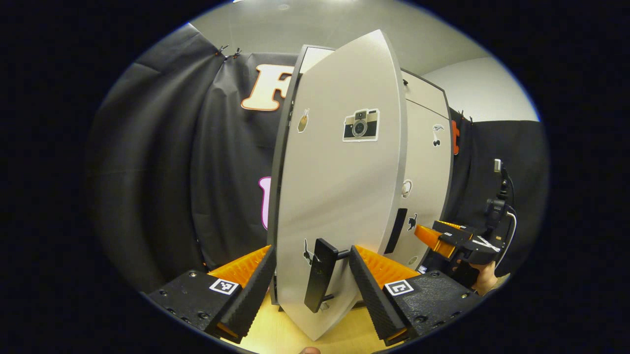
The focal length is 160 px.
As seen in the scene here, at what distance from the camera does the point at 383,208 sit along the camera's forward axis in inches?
4.93

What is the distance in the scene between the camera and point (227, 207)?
0.617 m

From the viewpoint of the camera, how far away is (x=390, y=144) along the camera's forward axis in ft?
0.398

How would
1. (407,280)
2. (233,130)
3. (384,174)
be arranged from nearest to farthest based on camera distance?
(407,280) < (384,174) < (233,130)

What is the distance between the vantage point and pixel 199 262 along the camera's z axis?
1.735 ft

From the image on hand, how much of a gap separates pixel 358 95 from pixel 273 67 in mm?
744

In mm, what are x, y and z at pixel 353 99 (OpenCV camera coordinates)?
(44, -108, 158)

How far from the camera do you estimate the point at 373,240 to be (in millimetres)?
129

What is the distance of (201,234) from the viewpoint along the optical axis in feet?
1.858

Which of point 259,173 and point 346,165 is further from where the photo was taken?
point 259,173

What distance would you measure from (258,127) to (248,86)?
0.267m

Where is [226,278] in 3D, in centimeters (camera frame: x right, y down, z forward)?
(-5.9, 7.5, 7.3)

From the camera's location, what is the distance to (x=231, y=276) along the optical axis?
0.252 ft

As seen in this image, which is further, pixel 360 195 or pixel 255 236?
pixel 255 236

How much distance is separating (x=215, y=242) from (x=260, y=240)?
0.236 metres

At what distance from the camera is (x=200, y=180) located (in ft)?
1.840

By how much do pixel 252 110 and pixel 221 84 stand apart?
0.906 ft

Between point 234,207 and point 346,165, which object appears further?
point 234,207

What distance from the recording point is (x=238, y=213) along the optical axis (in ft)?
2.067

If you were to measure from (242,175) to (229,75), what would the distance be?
61.4cm

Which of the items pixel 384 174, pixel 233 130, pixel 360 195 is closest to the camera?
pixel 384 174

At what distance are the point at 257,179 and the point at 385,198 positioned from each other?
594 mm

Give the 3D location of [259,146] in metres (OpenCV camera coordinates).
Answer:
(-0.236, -0.161, 0.623)
